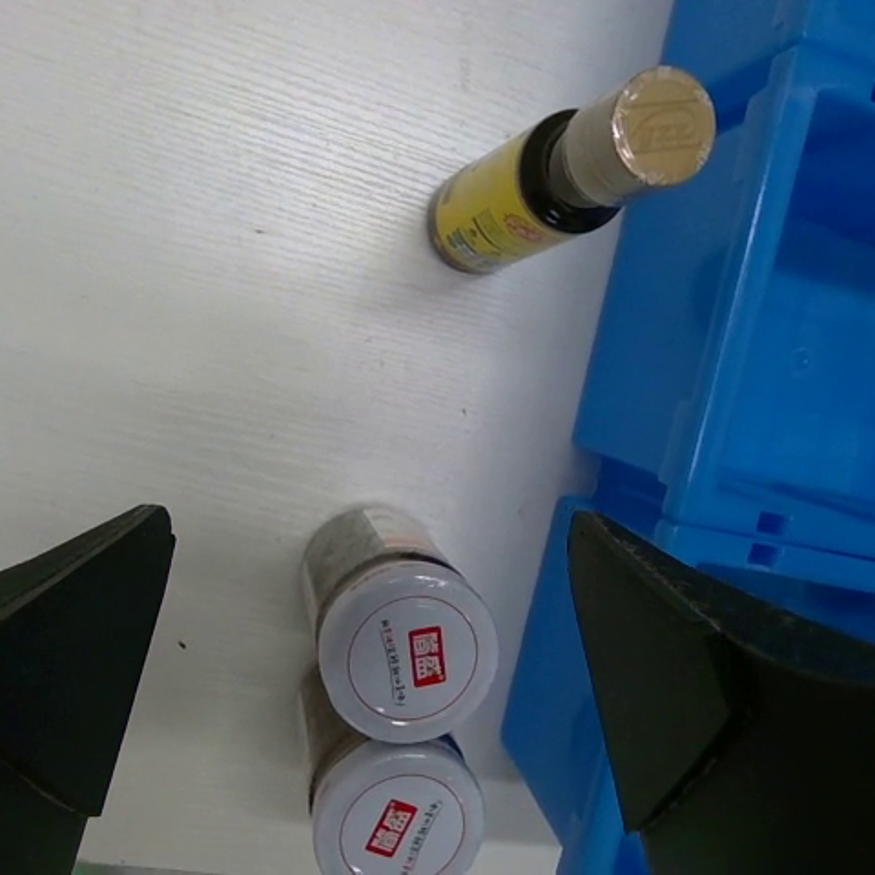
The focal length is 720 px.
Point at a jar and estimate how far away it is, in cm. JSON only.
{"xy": [407, 637], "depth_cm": 23.5}
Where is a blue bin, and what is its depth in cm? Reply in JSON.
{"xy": [788, 391], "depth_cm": 35.4}
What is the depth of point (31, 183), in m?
0.280
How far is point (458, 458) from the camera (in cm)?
32.9
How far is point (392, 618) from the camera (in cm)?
23.3
